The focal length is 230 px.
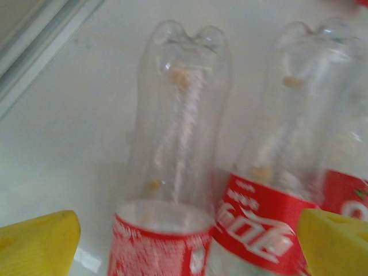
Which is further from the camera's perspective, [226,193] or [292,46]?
[292,46]

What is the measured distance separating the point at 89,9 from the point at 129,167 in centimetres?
12.5

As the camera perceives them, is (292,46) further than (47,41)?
Yes

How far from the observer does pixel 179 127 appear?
6.76 inches

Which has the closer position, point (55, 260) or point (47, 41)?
point (55, 260)

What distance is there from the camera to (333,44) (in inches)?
7.96

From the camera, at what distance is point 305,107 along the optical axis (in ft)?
0.649

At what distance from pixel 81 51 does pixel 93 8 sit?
35mm

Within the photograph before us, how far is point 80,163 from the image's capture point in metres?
0.168

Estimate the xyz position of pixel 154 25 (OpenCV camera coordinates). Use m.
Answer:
(-0.024, -0.088, 0.177)

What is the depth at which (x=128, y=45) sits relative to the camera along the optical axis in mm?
174

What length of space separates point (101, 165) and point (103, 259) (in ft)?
0.235

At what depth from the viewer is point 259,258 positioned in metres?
0.129

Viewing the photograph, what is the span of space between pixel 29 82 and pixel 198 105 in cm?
12.6

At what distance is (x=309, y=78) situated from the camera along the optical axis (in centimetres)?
19.8

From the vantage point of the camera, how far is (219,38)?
0.608 ft

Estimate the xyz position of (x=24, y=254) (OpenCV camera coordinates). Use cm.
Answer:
(-4.6, 3.4, 6.5)

